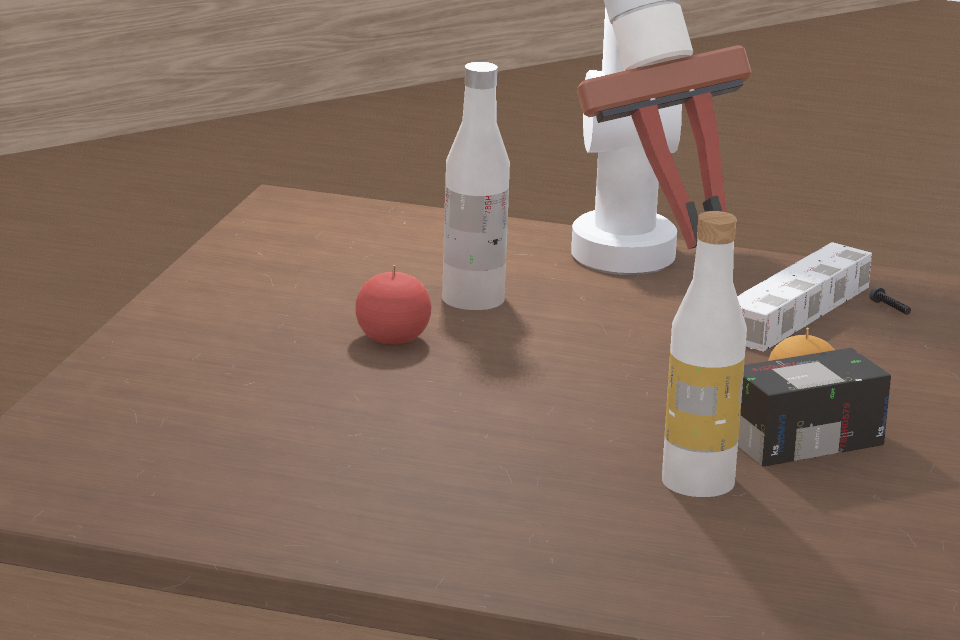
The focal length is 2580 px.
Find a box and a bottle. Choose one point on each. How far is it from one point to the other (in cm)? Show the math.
Box: pixel (803, 293), depth ≈ 241.5 cm
Bottle: pixel (476, 200), depth ≈ 240.5 cm
Offset across the image ≈ 31.8 cm
Depth offset = 241.5 - 240.5 = 1.0 cm
Distance = √(offset across the image² + depth offset²) = √(31.8² + 1.0²) = 31.8 cm
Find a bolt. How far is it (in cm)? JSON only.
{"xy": [881, 296], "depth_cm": 248.8}
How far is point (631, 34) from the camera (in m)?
2.096
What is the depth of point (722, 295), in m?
2.045
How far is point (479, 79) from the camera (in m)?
2.375
